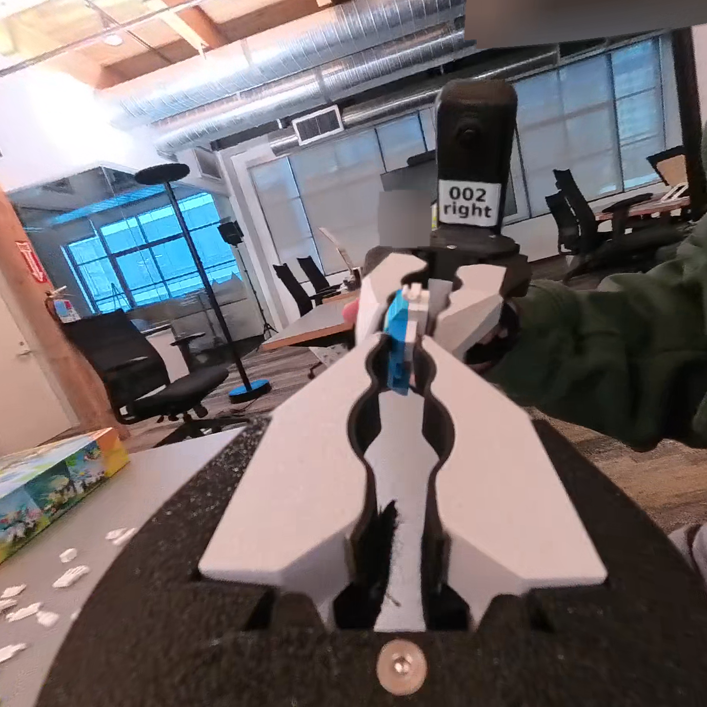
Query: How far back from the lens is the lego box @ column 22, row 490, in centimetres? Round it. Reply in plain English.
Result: The lego box @ column 22, row 490 is at a depth of 51 centimetres.
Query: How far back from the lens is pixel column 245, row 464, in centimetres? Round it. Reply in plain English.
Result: Pixel column 245, row 464 is at a depth of 8 centimetres.
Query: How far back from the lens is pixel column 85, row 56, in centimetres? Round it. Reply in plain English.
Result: Pixel column 85, row 56 is at a depth of 458 centimetres.
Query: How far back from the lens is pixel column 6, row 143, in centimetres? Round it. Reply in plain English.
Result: Pixel column 6, row 143 is at a depth of 448 centimetres.
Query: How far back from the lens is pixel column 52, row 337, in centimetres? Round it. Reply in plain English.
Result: Pixel column 52, row 337 is at a depth of 333 centimetres.
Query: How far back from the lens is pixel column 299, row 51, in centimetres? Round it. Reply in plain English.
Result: Pixel column 299, row 51 is at a depth of 420 centimetres.
